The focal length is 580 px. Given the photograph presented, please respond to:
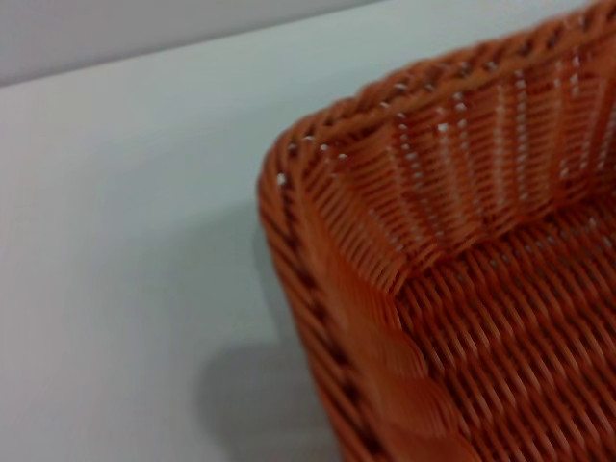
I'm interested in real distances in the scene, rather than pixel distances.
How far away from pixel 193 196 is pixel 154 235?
30mm

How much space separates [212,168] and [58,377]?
5.34 inches

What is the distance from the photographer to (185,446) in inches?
10.48

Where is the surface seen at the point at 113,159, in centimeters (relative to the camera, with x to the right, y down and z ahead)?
(-10.9, -4.3, 34.2)

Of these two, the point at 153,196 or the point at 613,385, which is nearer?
the point at 613,385

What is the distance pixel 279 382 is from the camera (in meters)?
0.280

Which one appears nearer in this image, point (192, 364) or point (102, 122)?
point (192, 364)

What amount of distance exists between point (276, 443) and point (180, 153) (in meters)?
0.172

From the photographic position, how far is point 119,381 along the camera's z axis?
282 millimetres

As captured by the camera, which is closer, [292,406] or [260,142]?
[292,406]

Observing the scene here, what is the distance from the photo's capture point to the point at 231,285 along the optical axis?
306mm

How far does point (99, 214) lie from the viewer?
330mm

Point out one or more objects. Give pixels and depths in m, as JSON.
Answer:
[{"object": "pale desk", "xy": [126, 242], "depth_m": 0.321}]

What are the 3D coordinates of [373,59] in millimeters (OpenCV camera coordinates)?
(46, -112, 378)

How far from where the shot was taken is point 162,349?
29.0cm

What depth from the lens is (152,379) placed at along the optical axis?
0.282 metres

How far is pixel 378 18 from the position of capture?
1.314 ft

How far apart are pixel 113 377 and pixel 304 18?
26.2cm
